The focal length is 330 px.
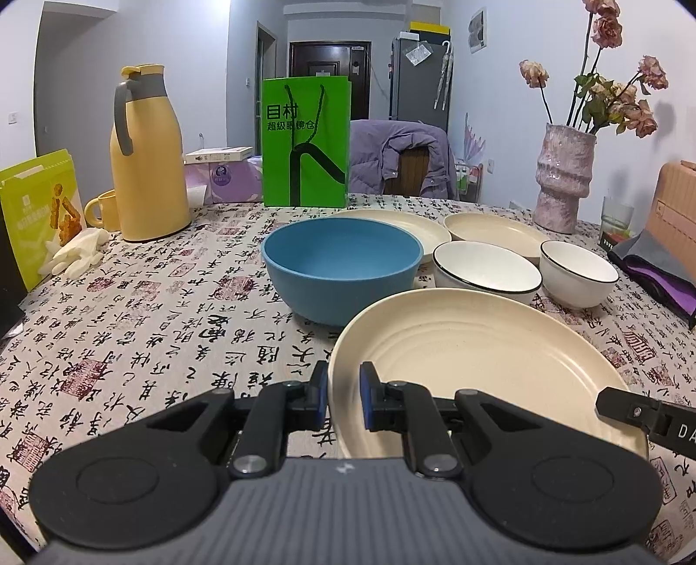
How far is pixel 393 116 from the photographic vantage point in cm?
290.5

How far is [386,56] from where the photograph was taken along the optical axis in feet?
12.974

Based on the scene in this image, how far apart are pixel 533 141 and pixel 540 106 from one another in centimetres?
19.3

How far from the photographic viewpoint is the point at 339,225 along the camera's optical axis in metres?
0.371

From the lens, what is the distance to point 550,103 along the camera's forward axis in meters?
1.085

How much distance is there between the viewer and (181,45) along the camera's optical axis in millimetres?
2069

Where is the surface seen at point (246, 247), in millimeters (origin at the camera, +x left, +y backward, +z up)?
(153, -479, 64)

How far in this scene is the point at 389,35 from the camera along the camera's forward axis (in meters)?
3.752

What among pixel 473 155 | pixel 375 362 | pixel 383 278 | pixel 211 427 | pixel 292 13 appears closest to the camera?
pixel 211 427

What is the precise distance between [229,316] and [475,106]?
250.9 cm

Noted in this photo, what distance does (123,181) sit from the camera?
443 millimetres

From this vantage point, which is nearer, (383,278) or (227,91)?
(383,278)

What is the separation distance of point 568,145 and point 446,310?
23.87 inches

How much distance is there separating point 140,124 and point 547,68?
5.306 feet

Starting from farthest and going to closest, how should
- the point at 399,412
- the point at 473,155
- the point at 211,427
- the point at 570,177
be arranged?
1. the point at 473,155
2. the point at 570,177
3. the point at 399,412
4. the point at 211,427

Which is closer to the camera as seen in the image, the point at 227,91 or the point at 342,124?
the point at 342,124

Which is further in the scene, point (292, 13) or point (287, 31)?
point (287, 31)

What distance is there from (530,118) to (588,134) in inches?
41.12

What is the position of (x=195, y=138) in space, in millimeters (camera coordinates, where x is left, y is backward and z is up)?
(1398, -2550, 1395)

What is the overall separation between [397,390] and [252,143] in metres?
3.762

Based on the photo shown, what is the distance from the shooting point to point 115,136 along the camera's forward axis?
1.348 feet

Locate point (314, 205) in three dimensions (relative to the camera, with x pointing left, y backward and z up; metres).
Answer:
(0.067, -0.672, 0.177)

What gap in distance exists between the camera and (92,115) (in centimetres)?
233.2
